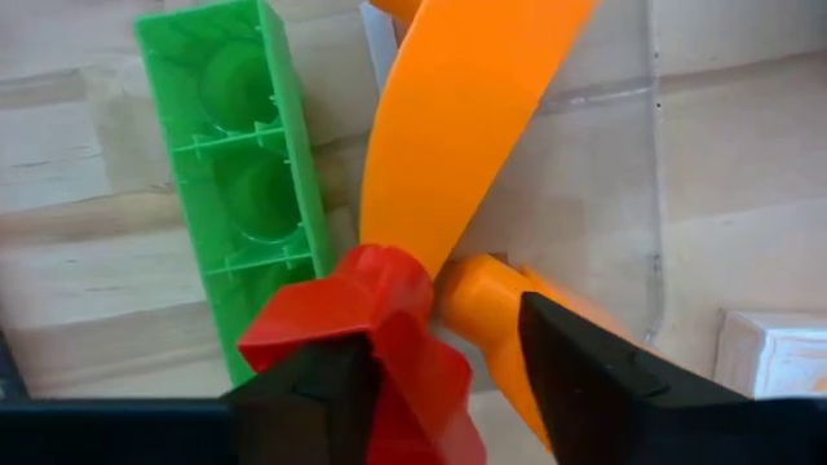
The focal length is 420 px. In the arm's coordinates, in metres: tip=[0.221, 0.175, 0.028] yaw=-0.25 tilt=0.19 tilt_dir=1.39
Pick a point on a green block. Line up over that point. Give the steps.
Green block: at (247, 194)
Where the gripper would land: (451, 291)
Gap right in the picture ≈ -0.059 m
Gap up in the picture ≈ 0.029 m
Picture right, in the arm's axes = (cos(yaw), sin(yaw)) = (cos(-0.25), sin(-0.25)) = (0.969, -0.247)
Picture up, in the arm's axes = (-sin(yaw), cos(yaw)) = (0.247, 0.969)
Move = gap right × picture right + gap up × picture up = -0.059 × (0.969, -0.247) + 0.029 × (0.247, 0.969) = (-0.050, 0.043) m
New position = tip + move = (0.221, 0.175) + (-0.050, 0.043) = (0.171, 0.218) m
Distance to move = √((-0.050)² + 0.043²) = 0.066 m
Lined up before moving (within 0.02 m)? 0.066 ≥ 0.02, so no
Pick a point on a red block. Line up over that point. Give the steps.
Red block: at (376, 341)
Where the gripper would land: (451, 291)
Gap right in the picture ≈ -0.018 m
Gap up in the picture ≈ 0.005 m (as if seen from straight overhead; perspective puts the point's pixel below the landing spot)
Picture right, in the arm's axes = (cos(yaw), sin(yaw)) = (cos(-0.25), sin(-0.25)) = (0.969, -0.247)
Picture up, in the arm's axes = (-sin(yaw), cos(yaw)) = (0.247, 0.969)
Move = gap right × picture right + gap up × picture up = -0.018 × (0.969, -0.247) + 0.005 × (0.247, 0.969) = (-0.016, 0.009) m
New position = tip + move = (0.221, 0.175) + (-0.016, 0.009) = (0.205, 0.184) m
Distance to move = √((-0.016)² + 0.009²) = 0.018 m
Lined up before moving (within 0.02 m)? 0.018 < 0.02, so yes
